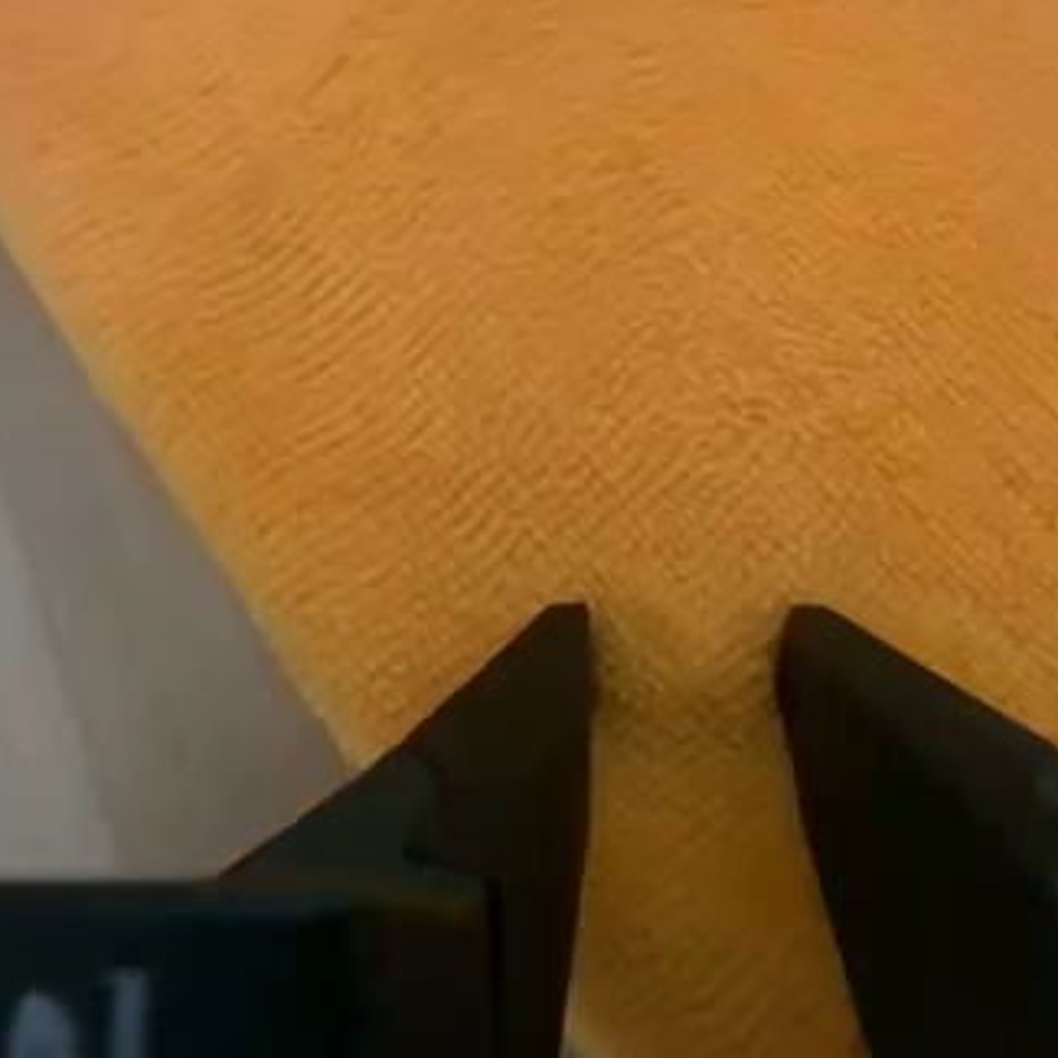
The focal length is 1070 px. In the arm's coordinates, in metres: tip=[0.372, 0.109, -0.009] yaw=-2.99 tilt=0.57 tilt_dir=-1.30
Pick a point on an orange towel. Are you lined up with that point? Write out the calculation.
Orange towel: at (984, 262)
Going straight down, the gripper lands at: (715, 651)
Offset right in the picture ~ 0.031 m
Offset up in the picture ~ 0.042 m
Picture right, in the arm's axes = (cos(yaw), sin(yaw)) = (cos(-2.99), sin(-2.99)) = (-0.989, -0.151)
Picture up, in the arm's axes = (-sin(yaw), cos(yaw)) = (0.151, -0.989)
Move = offset right * picture right + offset up * picture up = 0.031 * (-0.989, -0.151) + 0.042 * (0.151, -0.989) = (-0.024, -0.046) m
Target = tip + move = (0.372, 0.109) + (-0.024, -0.046) = (0.348, 0.063) m
Distance to move = sqrt((-0.024)**2 + (-0.046)**2) = 0.052 m
Lined up (within 0.02 m)? 0.052 >= 0.02, so no
